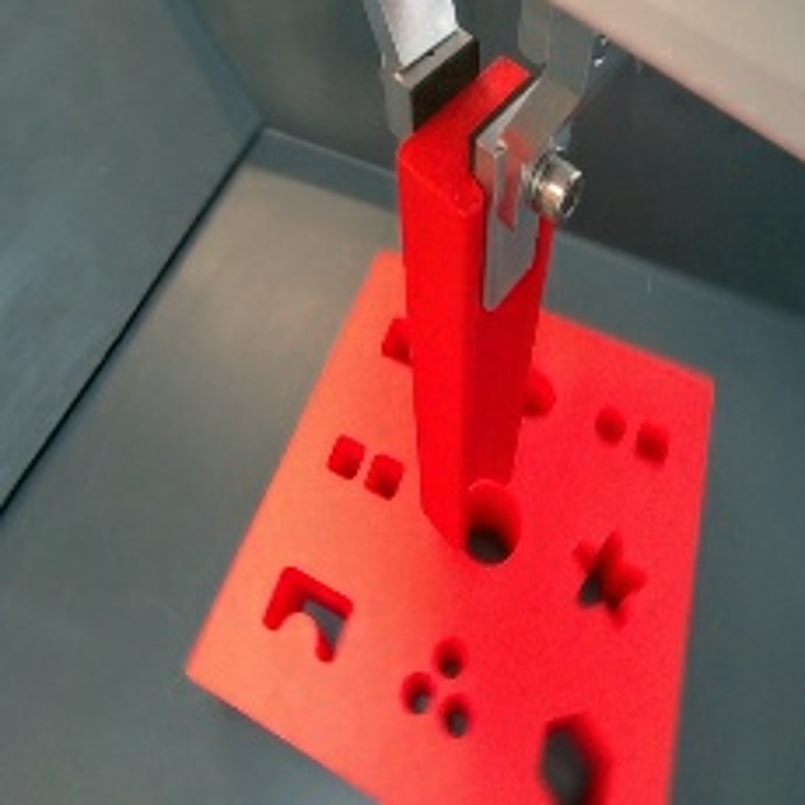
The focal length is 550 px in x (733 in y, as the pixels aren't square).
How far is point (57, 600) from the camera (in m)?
0.334
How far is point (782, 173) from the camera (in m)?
0.366
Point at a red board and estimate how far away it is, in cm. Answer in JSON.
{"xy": [446, 677], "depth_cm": 28.8}
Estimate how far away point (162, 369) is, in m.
0.405
